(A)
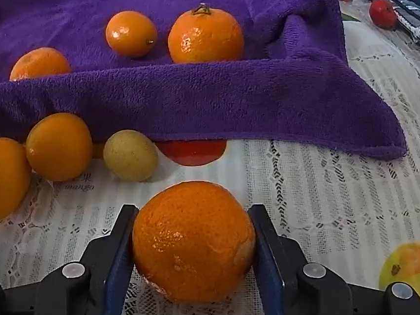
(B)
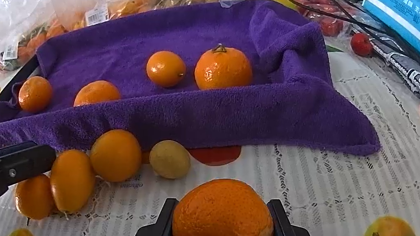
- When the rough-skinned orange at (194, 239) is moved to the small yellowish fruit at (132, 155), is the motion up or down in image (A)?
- Up
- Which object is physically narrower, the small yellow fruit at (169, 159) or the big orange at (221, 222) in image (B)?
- The small yellow fruit
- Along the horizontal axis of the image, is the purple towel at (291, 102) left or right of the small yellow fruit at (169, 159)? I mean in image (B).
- Right
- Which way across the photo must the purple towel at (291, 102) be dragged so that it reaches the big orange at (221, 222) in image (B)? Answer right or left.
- Left
